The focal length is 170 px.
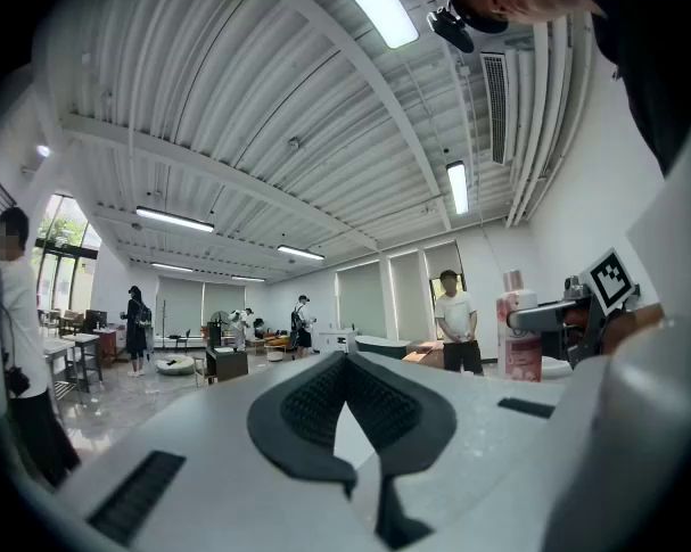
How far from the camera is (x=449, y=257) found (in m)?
3.322

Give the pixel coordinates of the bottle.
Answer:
(517, 339)

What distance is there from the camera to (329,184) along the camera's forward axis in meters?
2.008

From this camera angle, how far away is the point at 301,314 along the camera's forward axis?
3801 mm

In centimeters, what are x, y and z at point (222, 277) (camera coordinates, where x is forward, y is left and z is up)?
(456.9, 373.5, -5.1)

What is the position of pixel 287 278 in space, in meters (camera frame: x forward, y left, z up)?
(5.622, 1.961, -0.081)

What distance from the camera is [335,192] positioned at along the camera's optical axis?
85.54 inches

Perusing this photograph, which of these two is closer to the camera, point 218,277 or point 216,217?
point 216,217

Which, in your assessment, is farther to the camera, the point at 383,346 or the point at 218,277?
the point at 218,277

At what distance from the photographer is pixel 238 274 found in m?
4.589

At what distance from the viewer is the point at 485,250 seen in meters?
2.813

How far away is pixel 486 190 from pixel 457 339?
2.289m

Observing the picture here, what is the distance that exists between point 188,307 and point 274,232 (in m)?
3.772

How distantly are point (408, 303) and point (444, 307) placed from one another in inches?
76.35

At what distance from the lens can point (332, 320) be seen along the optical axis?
464.4 cm

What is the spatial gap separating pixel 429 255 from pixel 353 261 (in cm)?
195.8

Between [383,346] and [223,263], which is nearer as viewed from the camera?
[383,346]

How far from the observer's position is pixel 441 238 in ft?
11.077
